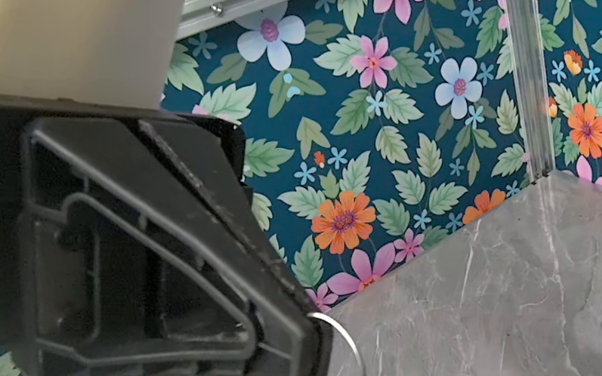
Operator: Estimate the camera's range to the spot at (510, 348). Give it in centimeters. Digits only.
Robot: 53.6
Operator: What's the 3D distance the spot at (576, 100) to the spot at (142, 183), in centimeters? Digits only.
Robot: 79.3
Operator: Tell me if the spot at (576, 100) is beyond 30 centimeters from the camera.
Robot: yep
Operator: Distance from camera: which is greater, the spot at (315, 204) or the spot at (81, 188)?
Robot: spot at (315, 204)
